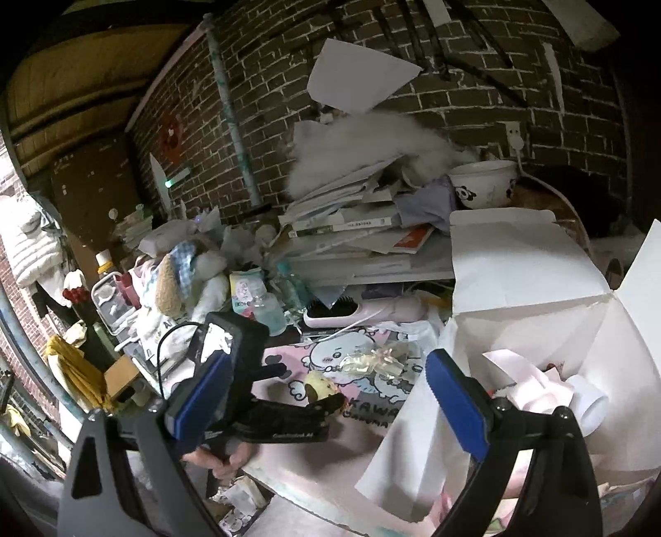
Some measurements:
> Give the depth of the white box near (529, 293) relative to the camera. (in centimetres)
14.7 cm
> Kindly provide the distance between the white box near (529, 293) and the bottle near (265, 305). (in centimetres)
37.4 cm
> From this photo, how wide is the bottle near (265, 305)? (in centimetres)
4.8 cm
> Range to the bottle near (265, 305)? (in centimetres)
41.4 cm
